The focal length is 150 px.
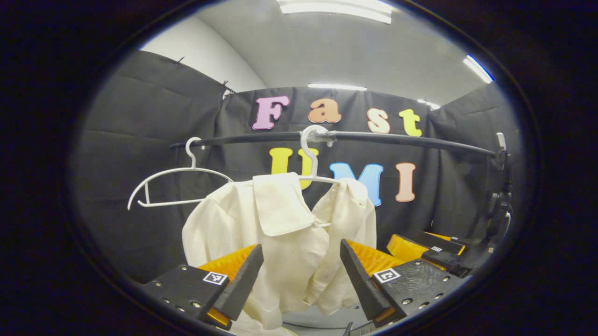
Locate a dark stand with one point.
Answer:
(500, 205)

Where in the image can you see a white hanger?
(312, 159)

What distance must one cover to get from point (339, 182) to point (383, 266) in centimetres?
20.2

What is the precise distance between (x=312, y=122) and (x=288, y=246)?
0.950 m

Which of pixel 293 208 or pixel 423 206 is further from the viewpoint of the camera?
pixel 423 206

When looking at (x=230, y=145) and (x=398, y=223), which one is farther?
(x=230, y=145)

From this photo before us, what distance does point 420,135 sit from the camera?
2.629ft

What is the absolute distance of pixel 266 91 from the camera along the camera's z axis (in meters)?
1.123

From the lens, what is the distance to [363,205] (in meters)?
0.259

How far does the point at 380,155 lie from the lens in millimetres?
850

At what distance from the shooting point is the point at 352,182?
0.894 feet

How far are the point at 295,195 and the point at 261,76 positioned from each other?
3.141 metres

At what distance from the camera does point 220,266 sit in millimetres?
85

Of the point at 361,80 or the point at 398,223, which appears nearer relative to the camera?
the point at 398,223

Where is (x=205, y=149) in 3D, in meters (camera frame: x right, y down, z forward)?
(-0.775, -0.211, 1.063)

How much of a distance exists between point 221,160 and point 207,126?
39.0 centimetres

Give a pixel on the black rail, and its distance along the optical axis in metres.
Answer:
[397,138], 0.214 metres

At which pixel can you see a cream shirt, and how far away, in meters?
(280, 233), 0.188 meters

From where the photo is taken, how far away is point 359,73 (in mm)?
1927

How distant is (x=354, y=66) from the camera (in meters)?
1.808

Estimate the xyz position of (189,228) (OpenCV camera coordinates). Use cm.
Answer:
(-16.6, 10.0, 16.6)
